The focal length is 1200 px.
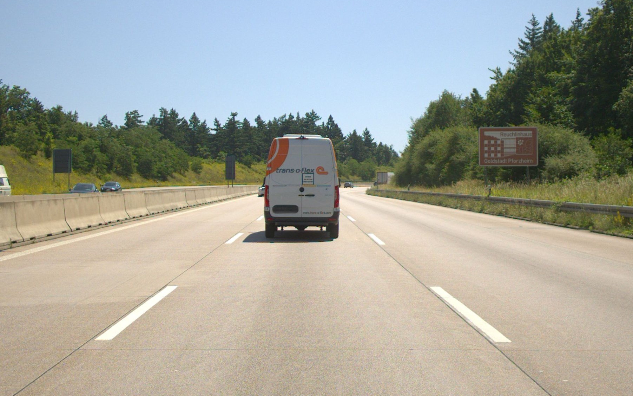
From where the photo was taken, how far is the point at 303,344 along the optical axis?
10.9 m

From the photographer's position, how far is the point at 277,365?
9.67 meters

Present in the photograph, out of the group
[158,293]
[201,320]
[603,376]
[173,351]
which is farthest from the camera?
[158,293]

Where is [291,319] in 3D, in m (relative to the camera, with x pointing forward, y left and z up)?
(12.85, 0.27, -1.28)

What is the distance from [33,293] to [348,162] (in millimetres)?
14694

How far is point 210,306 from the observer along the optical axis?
1410cm

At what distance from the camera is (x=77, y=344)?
1089cm

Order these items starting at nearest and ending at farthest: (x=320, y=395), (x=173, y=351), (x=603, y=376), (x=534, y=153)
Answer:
1. (x=320, y=395)
2. (x=603, y=376)
3. (x=173, y=351)
4. (x=534, y=153)

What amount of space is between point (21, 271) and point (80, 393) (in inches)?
451

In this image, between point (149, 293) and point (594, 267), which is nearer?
point (149, 293)

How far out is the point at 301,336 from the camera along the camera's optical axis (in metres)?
11.5

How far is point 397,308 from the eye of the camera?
14122 millimetres

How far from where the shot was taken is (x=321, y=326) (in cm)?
1235

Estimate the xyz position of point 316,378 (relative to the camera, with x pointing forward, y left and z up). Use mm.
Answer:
(9056, 3, -1348)

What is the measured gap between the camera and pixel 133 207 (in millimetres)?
46773

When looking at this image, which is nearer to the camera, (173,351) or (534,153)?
(173,351)

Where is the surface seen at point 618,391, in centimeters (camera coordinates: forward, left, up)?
(847, -212, -135)

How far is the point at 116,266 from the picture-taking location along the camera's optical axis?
66.3ft

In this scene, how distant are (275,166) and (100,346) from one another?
18793mm

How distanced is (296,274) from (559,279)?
407 cm

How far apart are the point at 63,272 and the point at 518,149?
57.7 m

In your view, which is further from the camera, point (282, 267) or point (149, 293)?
point (282, 267)

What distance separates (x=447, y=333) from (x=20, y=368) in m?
4.23
